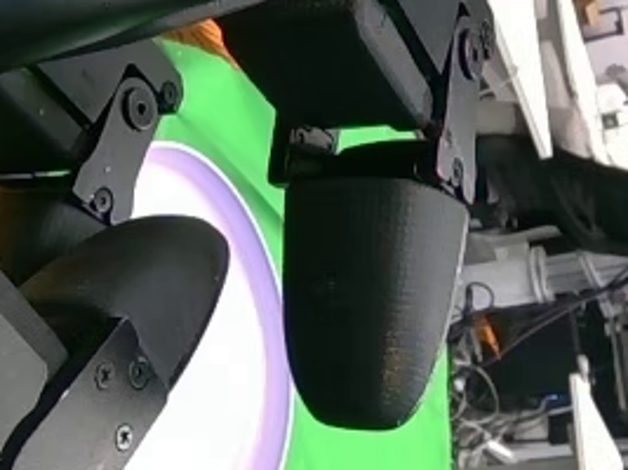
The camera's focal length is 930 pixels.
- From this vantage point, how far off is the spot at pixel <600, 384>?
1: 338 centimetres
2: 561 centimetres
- 1
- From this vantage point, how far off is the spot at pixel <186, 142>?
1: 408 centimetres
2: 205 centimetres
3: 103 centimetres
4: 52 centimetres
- 4
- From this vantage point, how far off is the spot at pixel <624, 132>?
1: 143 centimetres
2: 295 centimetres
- 2
